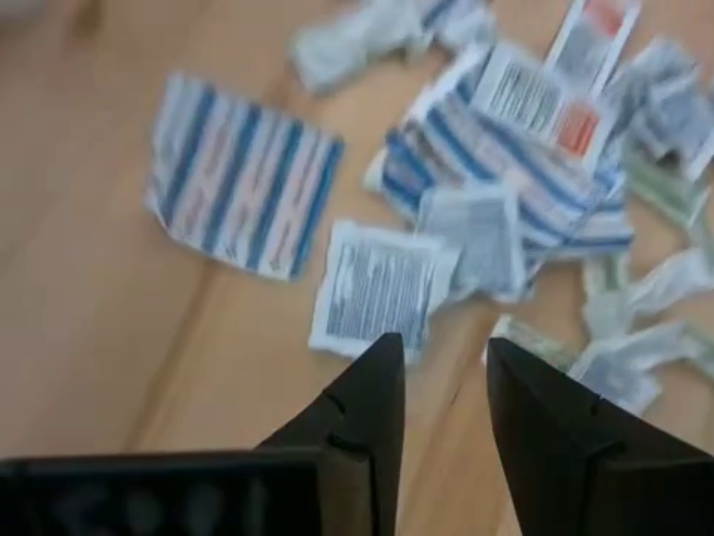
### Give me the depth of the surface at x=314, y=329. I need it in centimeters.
It's roughly 18 cm from the lens.

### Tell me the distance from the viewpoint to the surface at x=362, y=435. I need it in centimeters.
6 cm.

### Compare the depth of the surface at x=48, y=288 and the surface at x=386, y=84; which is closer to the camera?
The surface at x=48, y=288 is closest.

